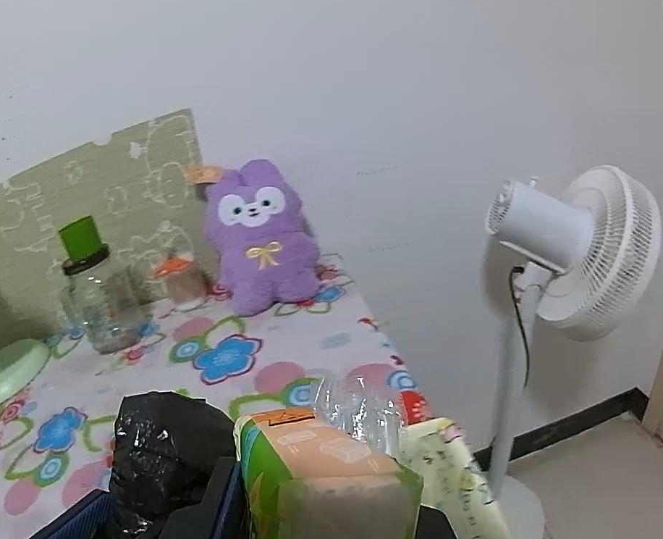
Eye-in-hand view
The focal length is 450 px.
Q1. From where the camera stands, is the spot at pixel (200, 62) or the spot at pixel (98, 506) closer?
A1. spot at pixel (98, 506)

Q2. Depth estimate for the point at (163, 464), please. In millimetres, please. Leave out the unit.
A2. 113

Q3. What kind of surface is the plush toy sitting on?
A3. It sits on a table covered with a white cloth printed with colorful flowers and circles.

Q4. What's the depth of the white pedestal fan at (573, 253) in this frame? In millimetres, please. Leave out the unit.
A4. 613

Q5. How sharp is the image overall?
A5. Slightly soft and grainy

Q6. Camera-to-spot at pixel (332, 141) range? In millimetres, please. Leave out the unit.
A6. 684

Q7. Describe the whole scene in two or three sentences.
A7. A table with a colorful floral cover stands against a pale wall, holding a purple plush toy, a clear jar with a green lid and a small container with an orange lid. A white pedestal fan stands on the floor to the right. In the foreground are a black plastic bag and an orange and green package.

